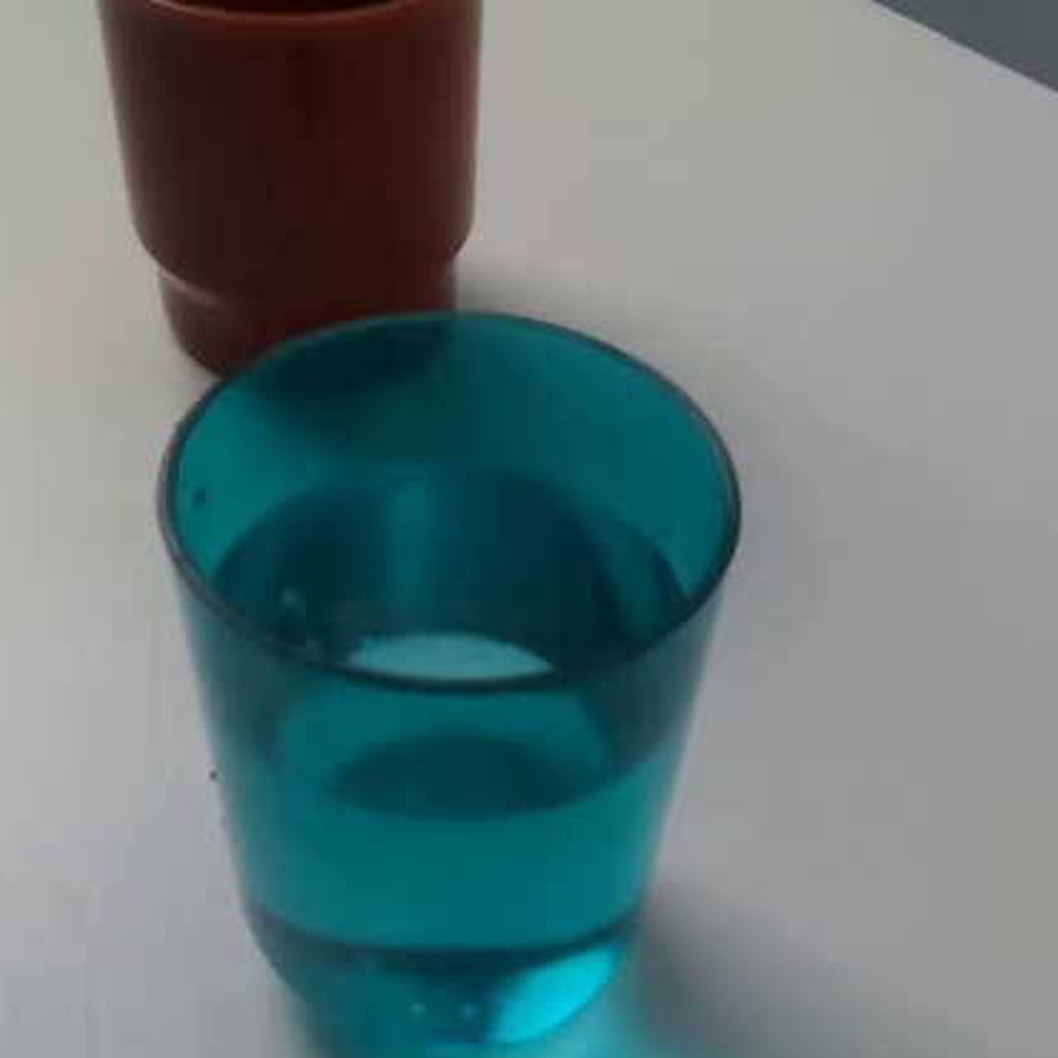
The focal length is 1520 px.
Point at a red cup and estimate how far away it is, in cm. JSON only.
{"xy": [297, 131], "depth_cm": 30.0}
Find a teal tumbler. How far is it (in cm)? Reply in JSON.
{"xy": [452, 527], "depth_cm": 23.1}
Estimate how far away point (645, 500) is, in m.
0.220
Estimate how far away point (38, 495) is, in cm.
32.7
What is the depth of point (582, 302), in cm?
37.5
